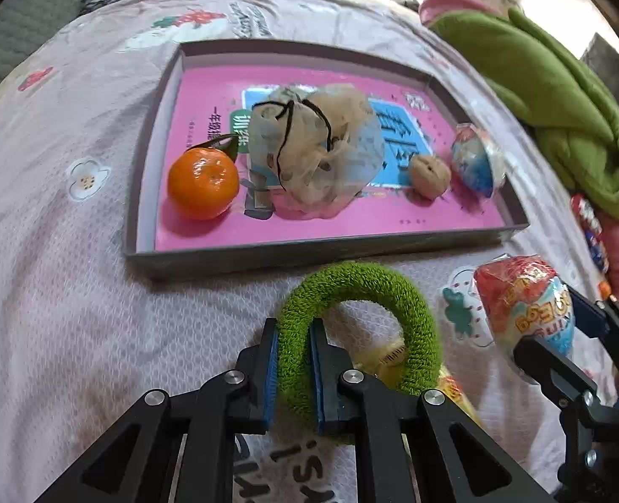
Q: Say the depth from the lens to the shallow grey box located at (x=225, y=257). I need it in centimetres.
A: The depth of the shallow grey box located at (x=225, y=257) is 11.1cm.
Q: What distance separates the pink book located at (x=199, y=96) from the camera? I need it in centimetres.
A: Along the camera's viewing axis, the pink book located at (x=199, y=96) is 17.9cm out.
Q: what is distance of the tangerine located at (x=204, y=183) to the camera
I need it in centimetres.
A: The distance between the lens and the tangerine located at (x=204, y=183) is 11.6cm.
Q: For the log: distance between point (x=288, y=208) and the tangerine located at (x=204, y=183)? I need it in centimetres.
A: The real-world distance between point (x=288, y=208) and the tangerine located at (x=204, y=183) is approximately 5.4cm.
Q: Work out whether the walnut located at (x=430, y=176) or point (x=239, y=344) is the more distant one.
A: Of the walnut located at (x=430, y=176) and point (x=239, y=344), the one sitting further away is the walnut located at (x=430, y=176).
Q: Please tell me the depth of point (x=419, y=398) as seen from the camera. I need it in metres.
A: From the lens, point (x=419, y=398) is about 0.066m away.
